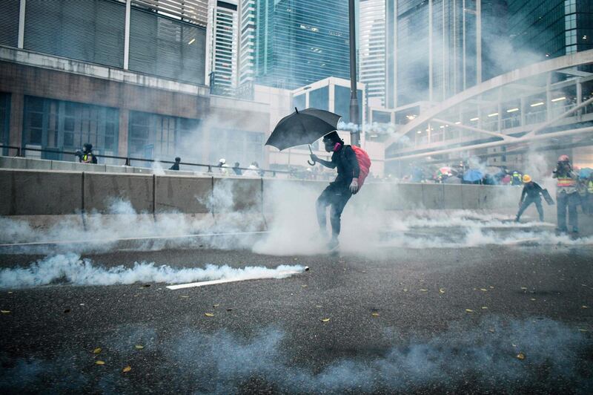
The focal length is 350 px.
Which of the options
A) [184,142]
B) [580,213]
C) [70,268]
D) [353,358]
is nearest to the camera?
[353,358]

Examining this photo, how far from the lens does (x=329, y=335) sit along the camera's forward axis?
2350 mm

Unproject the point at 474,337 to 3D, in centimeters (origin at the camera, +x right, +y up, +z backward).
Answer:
(122, -95, -236)

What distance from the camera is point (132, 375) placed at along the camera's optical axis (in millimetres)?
1779

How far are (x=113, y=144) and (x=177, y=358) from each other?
25.0 meters

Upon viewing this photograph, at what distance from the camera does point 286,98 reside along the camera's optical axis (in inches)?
1918

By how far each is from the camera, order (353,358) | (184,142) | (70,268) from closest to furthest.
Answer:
(353,358)
(70,268)
(184,142)

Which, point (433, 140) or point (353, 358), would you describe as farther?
point (433, 140)

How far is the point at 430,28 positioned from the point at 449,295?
811 inches

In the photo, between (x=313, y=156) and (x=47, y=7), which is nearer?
(x=313, y=156)

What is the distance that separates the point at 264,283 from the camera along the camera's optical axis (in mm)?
3664

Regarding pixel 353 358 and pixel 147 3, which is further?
pixel 147 3

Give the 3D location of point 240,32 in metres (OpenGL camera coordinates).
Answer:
(-4.46, 13.15, -27.58)

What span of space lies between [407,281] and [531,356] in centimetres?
180

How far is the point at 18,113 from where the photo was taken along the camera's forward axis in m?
20.8

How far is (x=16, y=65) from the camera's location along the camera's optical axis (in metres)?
21.0

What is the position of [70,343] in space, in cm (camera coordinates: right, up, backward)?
(-138, -89, -212)

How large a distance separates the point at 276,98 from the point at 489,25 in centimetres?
3284

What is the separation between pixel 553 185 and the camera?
19.4 m

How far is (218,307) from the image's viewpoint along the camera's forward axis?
287 cm

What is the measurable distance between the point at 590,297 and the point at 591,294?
0.46 feet

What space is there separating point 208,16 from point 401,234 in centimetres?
2912

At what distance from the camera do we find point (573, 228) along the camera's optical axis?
8320 millimetres
